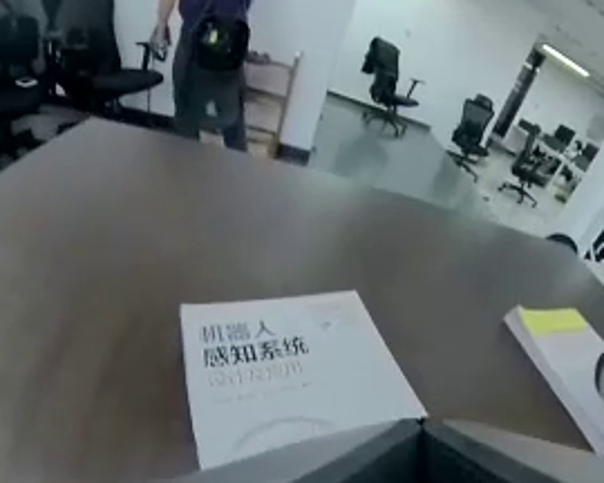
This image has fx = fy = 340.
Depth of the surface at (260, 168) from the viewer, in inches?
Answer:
I'd estimate 25.7 inches.
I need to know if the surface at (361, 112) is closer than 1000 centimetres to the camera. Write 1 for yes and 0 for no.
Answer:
1
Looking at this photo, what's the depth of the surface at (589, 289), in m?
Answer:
Its depth is about 0.565 metres.
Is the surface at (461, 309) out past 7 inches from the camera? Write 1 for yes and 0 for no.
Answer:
1
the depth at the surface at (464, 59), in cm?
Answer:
The depth is 430.9 centimetres.
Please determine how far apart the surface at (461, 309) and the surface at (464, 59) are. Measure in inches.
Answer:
They're about 206.3 inches apart.
